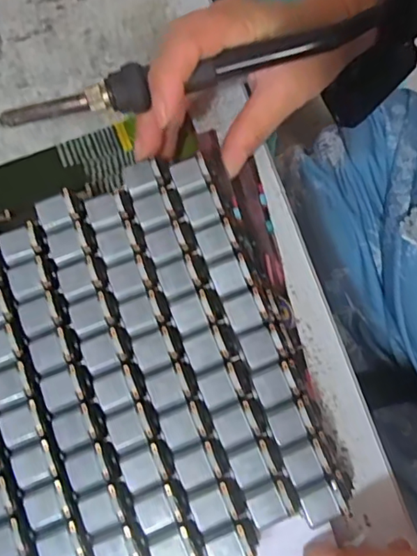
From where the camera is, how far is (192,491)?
24.4 cm

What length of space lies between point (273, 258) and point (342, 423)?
0.325 feet

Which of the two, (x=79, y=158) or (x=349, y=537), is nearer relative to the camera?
(x=349, y=537)

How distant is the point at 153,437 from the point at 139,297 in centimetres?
6.9

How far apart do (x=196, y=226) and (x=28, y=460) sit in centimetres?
14.1

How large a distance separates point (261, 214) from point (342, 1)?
0.124 metres

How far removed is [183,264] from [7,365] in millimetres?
99

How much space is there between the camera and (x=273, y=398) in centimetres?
25.4

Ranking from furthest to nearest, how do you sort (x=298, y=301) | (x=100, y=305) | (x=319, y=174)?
1. (x=319, y=174)
2. (x=298, y=301)
3. (x=100, y=305)

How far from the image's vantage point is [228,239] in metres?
0.277

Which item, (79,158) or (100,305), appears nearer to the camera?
(100,305)

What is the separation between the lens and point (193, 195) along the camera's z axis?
287 millimetres

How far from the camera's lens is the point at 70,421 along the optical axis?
10.14 inches

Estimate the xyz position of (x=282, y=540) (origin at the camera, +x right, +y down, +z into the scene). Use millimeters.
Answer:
(36, 127, 246)

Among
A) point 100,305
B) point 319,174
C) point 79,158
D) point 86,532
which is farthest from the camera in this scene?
point 319,174

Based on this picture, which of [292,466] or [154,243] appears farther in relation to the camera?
[154,243]

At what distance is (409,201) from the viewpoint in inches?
15.76

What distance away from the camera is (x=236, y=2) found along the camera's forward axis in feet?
0.938

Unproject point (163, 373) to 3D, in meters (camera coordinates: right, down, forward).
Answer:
(-0.021, 0.048, 0.260)

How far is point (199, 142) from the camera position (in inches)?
13.16

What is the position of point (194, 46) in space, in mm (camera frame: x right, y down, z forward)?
(-5, -107, 264)

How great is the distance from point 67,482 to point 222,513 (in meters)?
0.074

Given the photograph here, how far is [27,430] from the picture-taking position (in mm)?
257
